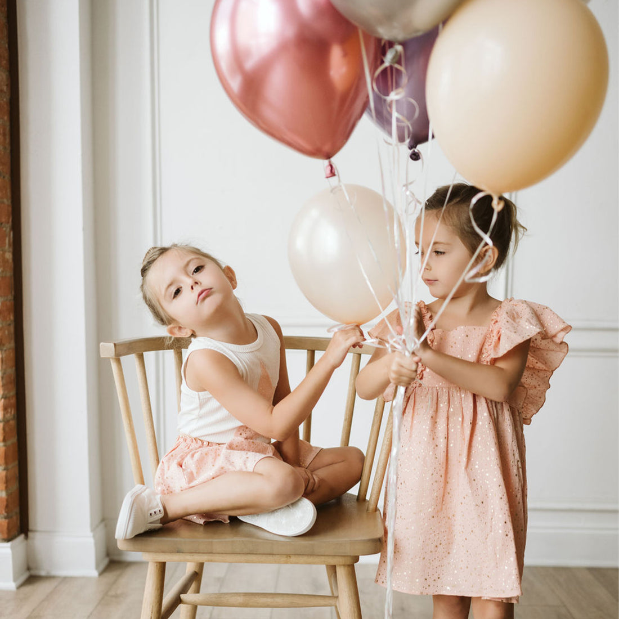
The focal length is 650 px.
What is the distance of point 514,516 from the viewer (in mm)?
1142

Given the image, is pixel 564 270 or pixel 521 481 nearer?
pixel 521 481

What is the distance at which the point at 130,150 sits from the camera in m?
1.91

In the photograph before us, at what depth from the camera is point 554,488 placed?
195 cm

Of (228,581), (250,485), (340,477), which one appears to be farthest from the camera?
(228,581)

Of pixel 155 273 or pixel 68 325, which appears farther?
pixel 68 325

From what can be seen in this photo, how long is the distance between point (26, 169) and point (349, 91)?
1289mm

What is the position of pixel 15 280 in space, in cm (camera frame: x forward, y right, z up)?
(184, -84, 8)

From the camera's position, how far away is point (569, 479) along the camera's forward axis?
1.94 m

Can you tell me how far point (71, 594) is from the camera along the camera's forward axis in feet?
5.68

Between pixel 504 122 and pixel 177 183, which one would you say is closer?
pixel 504 122

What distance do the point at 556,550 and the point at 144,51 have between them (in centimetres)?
192

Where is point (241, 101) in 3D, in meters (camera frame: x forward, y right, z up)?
(0.85, -0.09, 0.27)

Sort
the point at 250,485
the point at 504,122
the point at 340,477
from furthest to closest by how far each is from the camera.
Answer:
the point at 340,477 > the point at 250,485 > the point at 504,122

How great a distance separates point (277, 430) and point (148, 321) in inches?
38.2

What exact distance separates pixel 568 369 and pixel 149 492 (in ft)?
4.41

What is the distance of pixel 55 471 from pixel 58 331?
0.41 m

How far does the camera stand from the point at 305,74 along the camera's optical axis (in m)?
0.81

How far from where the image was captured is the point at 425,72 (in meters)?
0.92

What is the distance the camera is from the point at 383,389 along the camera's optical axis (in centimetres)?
113

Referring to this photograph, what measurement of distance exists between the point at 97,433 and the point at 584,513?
149 cm

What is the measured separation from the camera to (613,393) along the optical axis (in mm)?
1909

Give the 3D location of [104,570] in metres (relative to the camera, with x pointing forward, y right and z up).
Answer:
(1.89, -0.60, -0.76)
